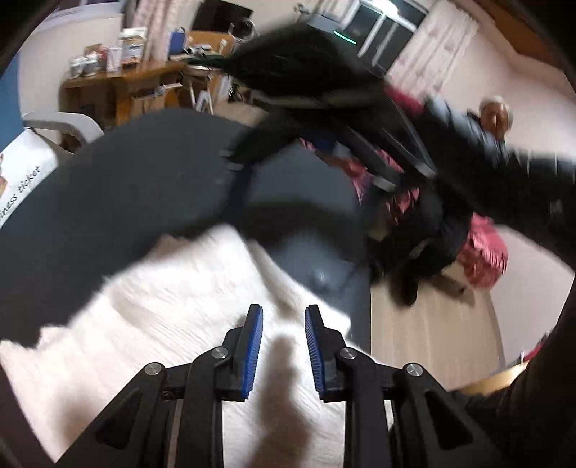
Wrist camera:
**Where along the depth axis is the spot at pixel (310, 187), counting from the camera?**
Approx. 37.2 cm.

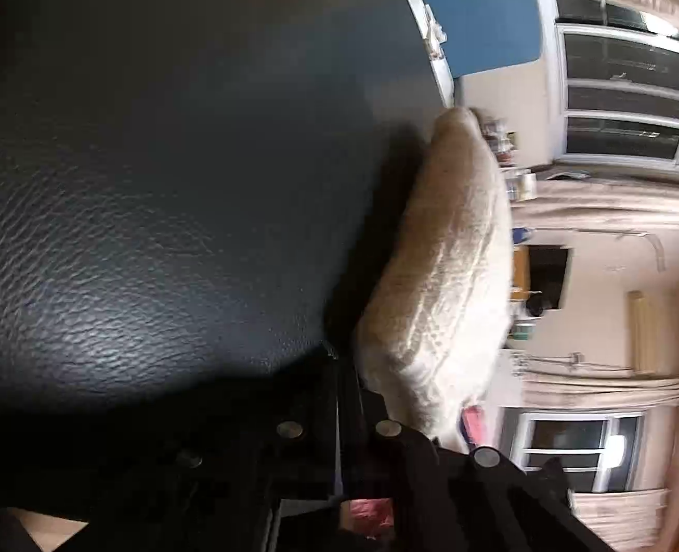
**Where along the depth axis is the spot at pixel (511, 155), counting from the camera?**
Approx. 132.5 cm.

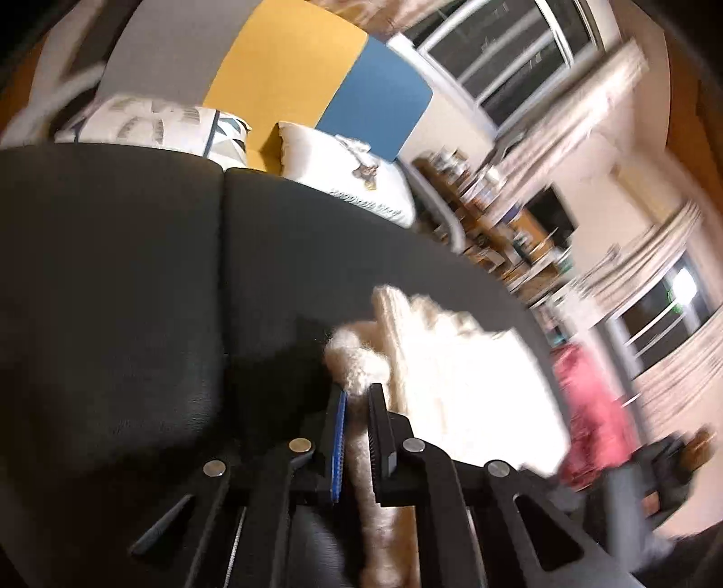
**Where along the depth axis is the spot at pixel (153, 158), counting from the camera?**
Approx. 23.1 cm.

